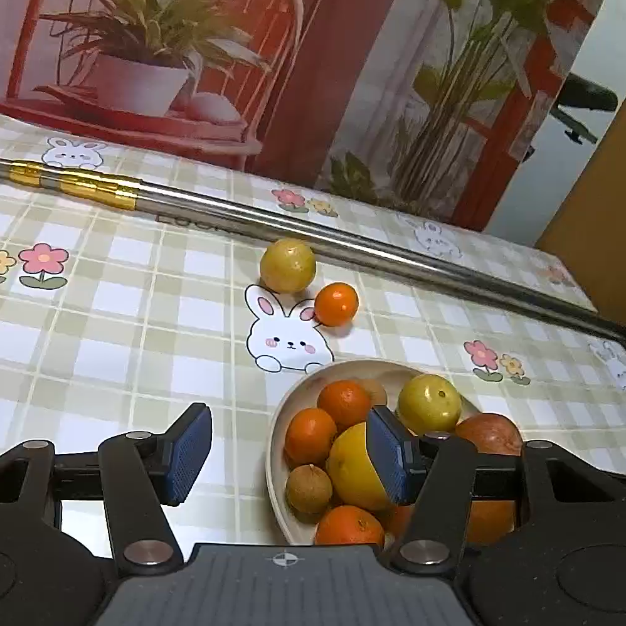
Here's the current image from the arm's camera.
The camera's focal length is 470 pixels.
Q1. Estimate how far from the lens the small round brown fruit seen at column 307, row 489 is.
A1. 24.1 centimetres

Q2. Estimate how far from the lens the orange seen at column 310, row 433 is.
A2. 26.1 centimetres

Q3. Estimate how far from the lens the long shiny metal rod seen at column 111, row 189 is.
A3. 40.5 centimetres

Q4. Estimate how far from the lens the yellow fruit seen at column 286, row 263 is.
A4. 38.0 centimetres

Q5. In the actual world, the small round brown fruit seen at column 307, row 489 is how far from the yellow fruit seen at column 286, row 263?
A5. 19.3 centimetres

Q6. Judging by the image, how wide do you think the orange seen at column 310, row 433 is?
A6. 2.7 centimetres

